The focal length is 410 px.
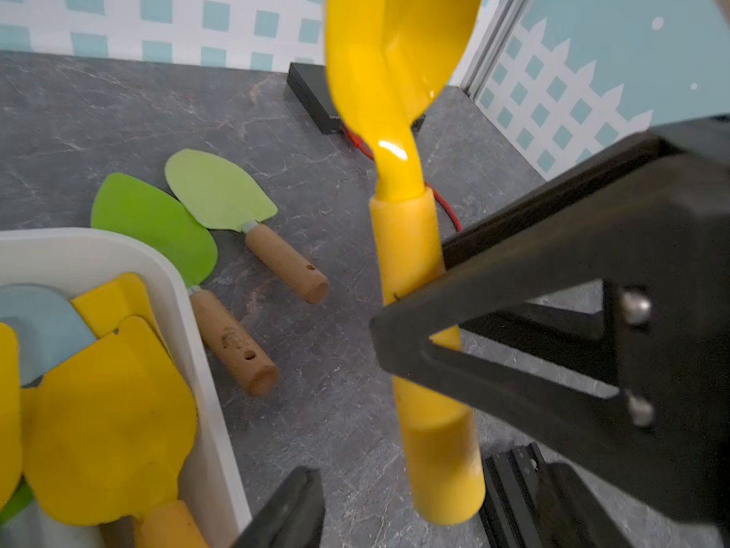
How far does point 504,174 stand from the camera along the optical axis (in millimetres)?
593

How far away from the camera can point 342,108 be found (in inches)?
4.02

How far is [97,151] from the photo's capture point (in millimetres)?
366

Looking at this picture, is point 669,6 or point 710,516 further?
point 669,6

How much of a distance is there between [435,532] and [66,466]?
0.203m

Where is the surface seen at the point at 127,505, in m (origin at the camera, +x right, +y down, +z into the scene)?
(-0.102, 0.095, 0.201)

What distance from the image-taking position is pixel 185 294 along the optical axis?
0.785 ft

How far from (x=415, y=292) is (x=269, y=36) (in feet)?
1.799

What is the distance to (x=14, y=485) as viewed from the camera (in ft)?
0.662

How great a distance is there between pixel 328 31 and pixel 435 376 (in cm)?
8.2

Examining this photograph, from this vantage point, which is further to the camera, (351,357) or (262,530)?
(351,357)

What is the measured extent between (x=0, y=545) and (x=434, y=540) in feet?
0.704

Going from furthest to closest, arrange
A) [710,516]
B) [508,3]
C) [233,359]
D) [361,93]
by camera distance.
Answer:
[508,3]
[233,359]
[361,93]
[710,516]

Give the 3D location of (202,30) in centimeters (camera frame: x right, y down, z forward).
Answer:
(-18.6, -26.8, 50.1)

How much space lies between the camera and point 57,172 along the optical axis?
0.342 meters

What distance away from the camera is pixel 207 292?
29.9 centimetres

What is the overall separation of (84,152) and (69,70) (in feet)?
0.357

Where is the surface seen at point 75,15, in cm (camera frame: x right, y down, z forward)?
(-27.9, -23.9, 43.7)

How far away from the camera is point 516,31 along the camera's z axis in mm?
708

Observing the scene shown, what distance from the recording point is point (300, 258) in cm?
32.6

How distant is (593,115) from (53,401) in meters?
0.737

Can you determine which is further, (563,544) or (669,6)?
(669,6)

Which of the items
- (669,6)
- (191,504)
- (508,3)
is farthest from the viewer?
(508,3)
